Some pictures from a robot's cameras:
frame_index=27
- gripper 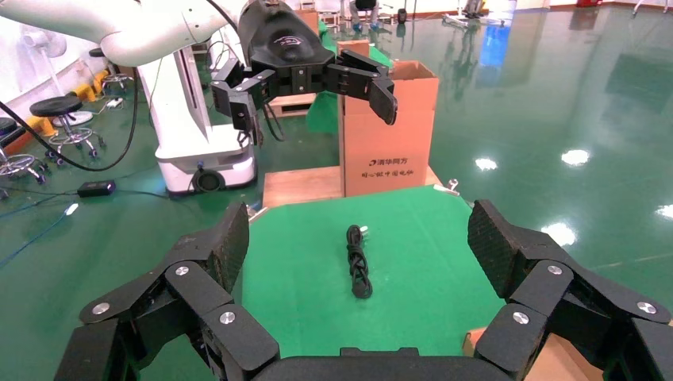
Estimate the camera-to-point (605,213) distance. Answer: 5.9 ft
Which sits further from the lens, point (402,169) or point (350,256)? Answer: point (402,169)
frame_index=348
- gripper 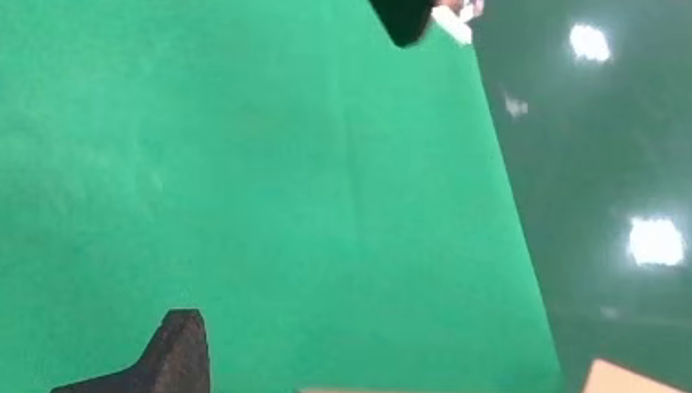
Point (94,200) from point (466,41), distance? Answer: 1.4 ft
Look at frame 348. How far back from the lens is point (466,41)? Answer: 2.6 ft
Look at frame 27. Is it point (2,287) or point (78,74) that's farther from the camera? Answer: point (78,74)
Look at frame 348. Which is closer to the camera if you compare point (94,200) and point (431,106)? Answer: point (94,200)
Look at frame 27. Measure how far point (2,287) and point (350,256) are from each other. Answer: 6.1 ft
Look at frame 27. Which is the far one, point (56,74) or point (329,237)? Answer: point (56,74)
